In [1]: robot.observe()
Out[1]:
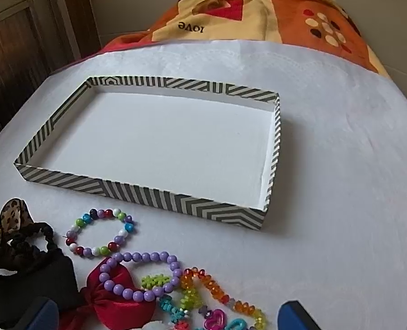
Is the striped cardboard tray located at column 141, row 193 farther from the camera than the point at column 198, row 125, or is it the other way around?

The point at column 198, row 125.

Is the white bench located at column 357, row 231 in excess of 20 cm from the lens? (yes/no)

Yes.

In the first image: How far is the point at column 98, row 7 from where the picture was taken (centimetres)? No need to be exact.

77 cm.

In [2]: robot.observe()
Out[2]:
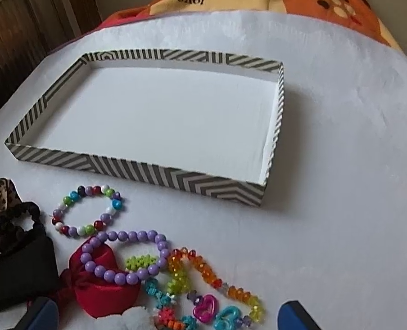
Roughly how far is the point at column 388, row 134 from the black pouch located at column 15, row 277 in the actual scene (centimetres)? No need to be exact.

48 cm.

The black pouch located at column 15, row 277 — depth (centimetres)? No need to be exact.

17 cm.

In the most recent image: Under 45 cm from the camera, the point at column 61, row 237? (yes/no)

Yes.

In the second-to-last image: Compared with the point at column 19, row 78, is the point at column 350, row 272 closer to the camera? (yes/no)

Yes.

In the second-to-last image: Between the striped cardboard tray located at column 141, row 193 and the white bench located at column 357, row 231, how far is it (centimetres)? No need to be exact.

25 cm.

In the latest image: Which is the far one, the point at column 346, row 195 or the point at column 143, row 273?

The point at column 346, row 195.

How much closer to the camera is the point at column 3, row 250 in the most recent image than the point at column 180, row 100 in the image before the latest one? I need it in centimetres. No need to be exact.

25 cm.

